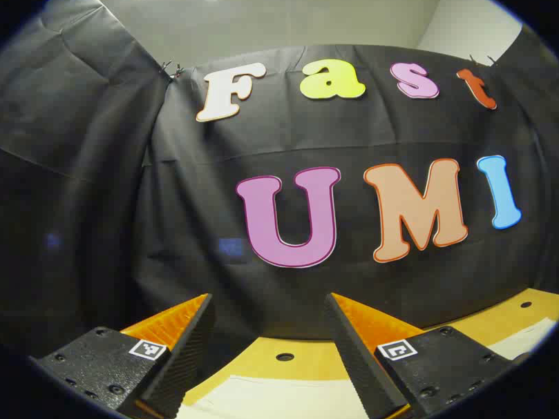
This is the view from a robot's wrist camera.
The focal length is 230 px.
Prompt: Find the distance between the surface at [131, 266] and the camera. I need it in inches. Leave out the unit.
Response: 24.0

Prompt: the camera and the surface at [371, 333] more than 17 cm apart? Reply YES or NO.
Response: NO

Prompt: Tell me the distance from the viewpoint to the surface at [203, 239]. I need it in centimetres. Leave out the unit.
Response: 63.5

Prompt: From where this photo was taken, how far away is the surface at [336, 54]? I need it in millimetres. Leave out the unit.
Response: 631

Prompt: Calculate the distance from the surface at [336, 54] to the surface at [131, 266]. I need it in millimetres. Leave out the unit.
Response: 1160

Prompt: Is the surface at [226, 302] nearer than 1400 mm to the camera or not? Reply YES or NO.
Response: YES

